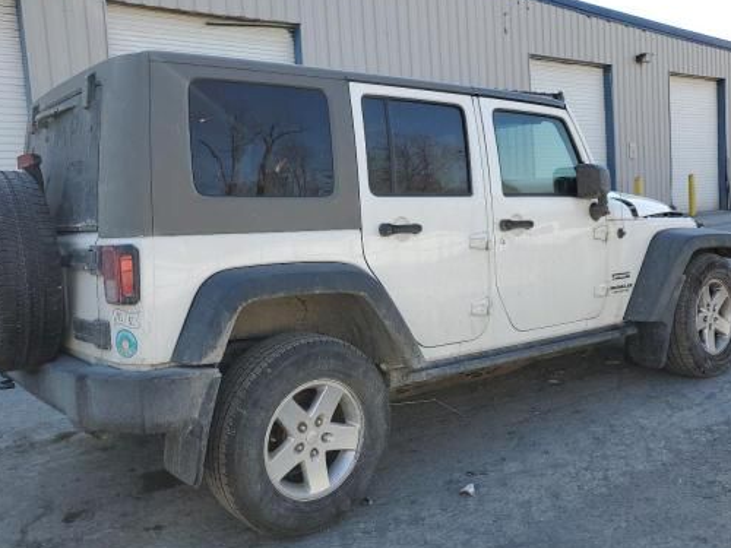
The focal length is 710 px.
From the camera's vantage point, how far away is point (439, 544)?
117 inches

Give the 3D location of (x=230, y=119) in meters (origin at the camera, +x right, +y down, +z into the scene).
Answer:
(-0.58, -0.66, 3.00)

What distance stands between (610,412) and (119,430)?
3115 millimetres

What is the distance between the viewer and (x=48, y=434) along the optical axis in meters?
4.47

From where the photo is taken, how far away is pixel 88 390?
275 centimetres

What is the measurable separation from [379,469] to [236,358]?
3.72 feet

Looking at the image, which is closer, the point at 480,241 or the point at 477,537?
the point at 477,537

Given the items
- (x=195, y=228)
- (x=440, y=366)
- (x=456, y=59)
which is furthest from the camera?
(x=456, y=59)

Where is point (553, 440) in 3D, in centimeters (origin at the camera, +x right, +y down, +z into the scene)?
(108, 96, 410)

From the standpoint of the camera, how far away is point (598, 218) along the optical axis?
4.44 m

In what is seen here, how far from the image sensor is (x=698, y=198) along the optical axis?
831 inches

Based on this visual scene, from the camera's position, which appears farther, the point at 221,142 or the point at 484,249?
the point at 484,249

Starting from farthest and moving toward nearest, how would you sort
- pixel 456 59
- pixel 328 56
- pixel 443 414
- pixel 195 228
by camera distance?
pixel 456 59 > pixel 328 56 > pixel 443 414 > pixel 195 228

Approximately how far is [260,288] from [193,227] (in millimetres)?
365

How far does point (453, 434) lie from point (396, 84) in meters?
2.08

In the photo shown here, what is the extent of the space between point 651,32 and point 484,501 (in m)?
18.4

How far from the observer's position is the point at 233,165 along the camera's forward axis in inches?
118

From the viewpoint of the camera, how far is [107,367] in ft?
9.32

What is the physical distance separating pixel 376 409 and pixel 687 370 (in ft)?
9.24

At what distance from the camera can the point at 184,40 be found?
1055cm

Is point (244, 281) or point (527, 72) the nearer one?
point (244, 281)

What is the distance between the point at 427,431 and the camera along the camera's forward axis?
435 centimetres

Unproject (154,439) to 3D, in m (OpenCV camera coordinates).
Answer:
(-1.30, 1.02, 4.30)
